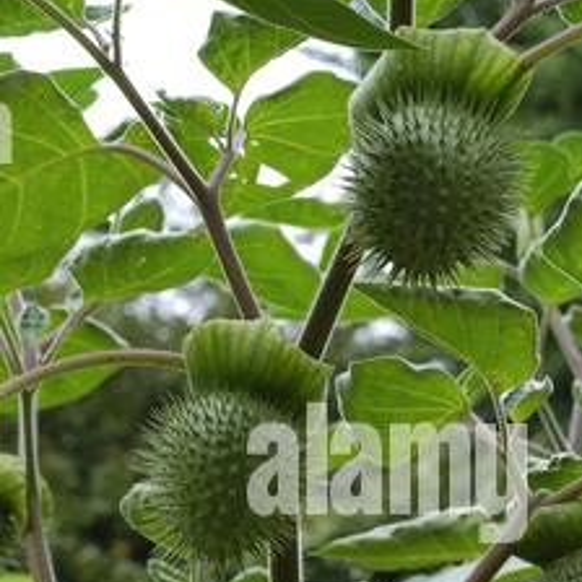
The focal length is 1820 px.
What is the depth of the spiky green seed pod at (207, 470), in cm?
32.3
